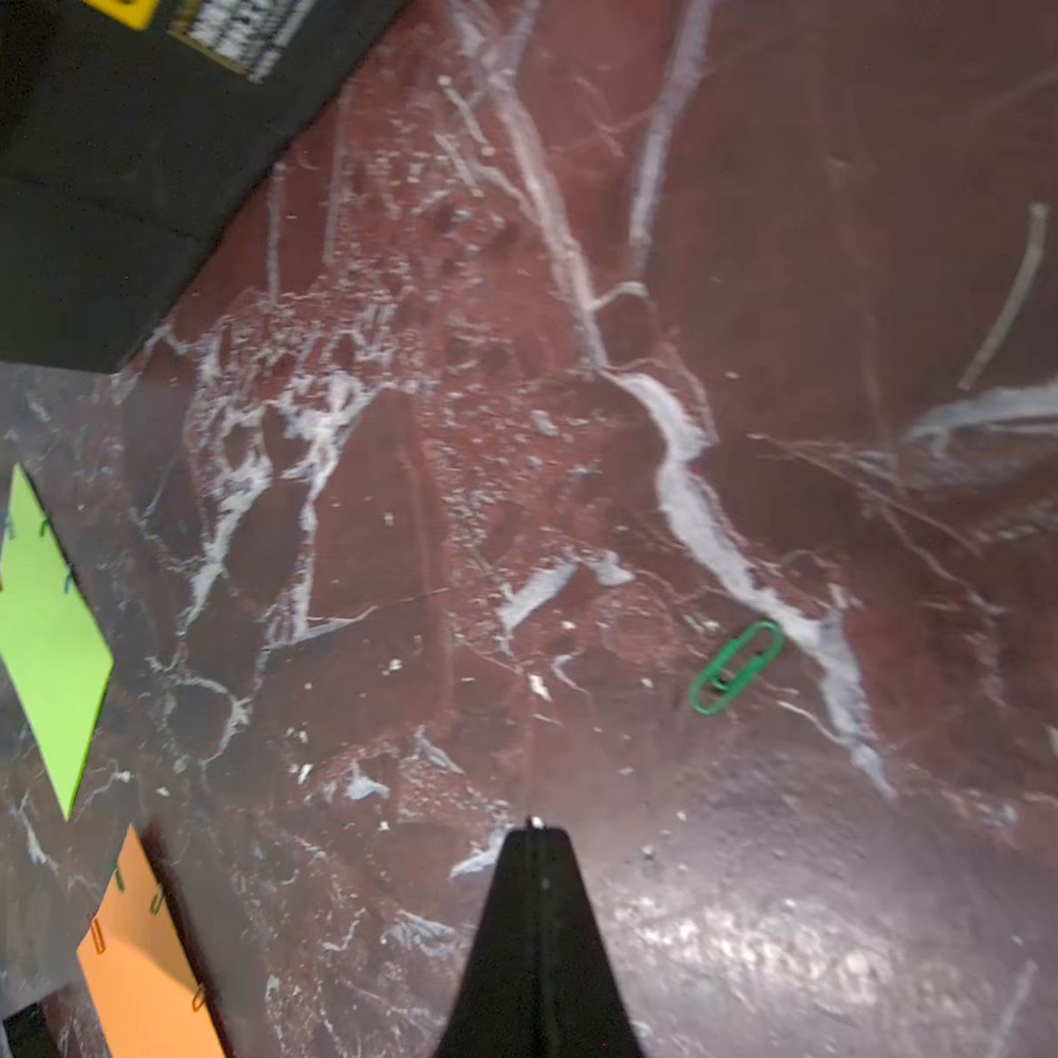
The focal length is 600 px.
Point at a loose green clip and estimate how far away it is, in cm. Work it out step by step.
Pixel: (735, 667)
Opposite edges: (693, 709), (776, 624)
Size in the image = sqrt((776 - 693)^2 + (709 - 624)^2) = 119 px
True size: about 3.0 cm
Distance = focal length * true size / size in the image = 600 * 3.0 / 119 = 15.1 cm
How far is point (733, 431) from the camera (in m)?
0.15
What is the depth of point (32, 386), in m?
0.45
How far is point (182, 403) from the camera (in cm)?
31.5
